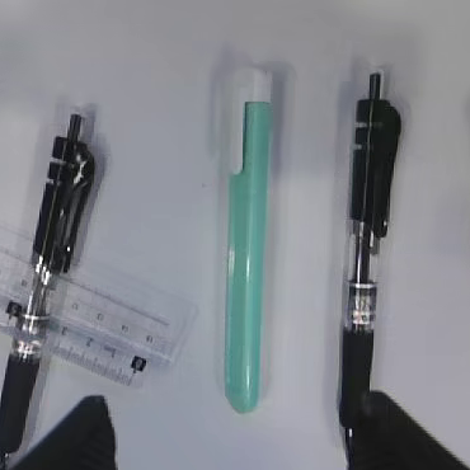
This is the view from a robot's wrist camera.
(1) Set the gripper width for the green knife: how wide is it? Measure in millimeters. Roughly is fine.
Solution: 15
(2) The green knife, length end to end? Measure in millimeters. Roughly is fine.
Solution: 128
(3) For this image, determine the depth of the green knife. Measure in millimeters. Roughly is fine.
Solution: 226
(4) What's the depth to the black pen? Measure in millimeters. Roughly is fine.
Solution: 232
